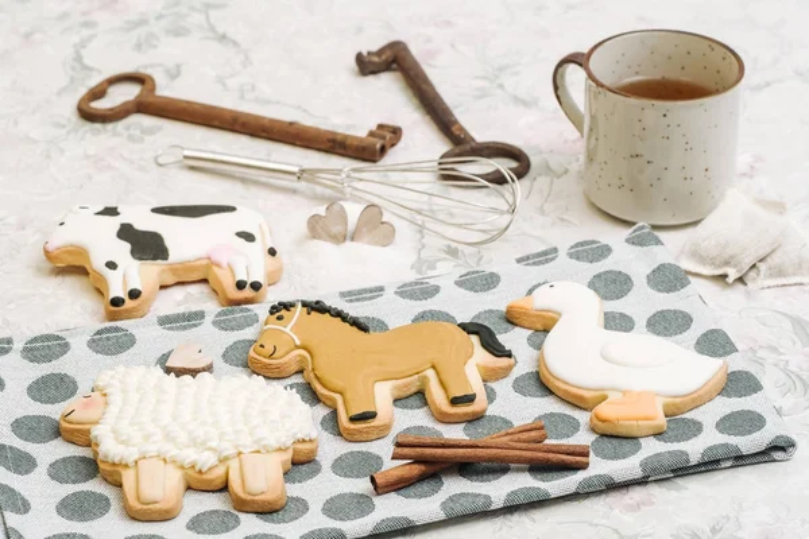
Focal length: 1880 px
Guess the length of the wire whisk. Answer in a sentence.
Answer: My estimate is 17.1 cm.
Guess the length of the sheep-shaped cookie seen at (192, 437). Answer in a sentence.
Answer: My estimate is 9.6 cm.
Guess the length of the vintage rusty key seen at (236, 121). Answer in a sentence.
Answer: My estimate is 15.5 cm.
